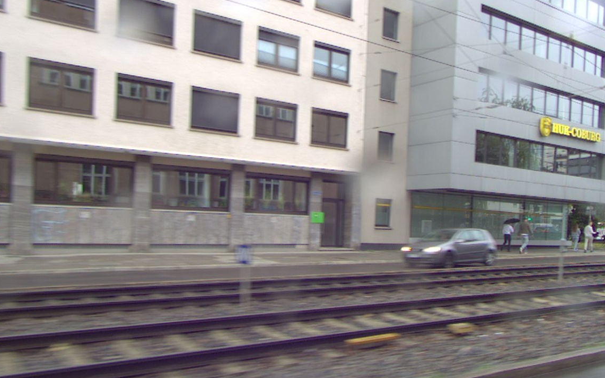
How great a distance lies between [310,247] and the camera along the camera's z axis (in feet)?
80.0

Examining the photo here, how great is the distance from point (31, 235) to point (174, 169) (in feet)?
27.2

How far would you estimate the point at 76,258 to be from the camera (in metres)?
16.2

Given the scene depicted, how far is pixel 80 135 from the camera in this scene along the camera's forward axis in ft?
61.6

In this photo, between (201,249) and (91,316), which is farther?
(201,249)

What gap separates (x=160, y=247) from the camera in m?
20.4

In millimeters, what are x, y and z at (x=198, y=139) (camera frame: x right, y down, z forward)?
(-4311, -1951, 21424)

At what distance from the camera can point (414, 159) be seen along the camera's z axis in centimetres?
2760

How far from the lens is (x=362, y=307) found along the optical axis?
8718 millimetres

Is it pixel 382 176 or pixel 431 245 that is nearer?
pixel 431 245

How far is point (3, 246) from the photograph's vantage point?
1719 cm

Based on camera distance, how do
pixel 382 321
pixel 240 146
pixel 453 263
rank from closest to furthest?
pixel 382 321, pixel 453 263, pixel 240 146

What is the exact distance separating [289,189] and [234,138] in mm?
3536

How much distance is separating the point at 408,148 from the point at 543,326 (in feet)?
68.0

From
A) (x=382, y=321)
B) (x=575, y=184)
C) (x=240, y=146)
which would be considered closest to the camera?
(x=382, y=321)

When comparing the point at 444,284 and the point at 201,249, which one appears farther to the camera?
the point at 201,249

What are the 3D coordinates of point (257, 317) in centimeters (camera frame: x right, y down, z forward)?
(-66, 178, 742)

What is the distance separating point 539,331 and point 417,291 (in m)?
3.67

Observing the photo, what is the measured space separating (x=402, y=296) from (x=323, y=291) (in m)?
1.82

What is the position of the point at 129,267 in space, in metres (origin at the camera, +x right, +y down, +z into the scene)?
(-5.30, 2.31, 15.65)

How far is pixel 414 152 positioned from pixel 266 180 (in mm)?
7810

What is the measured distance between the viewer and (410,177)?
27.7m

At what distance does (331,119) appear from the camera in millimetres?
27832
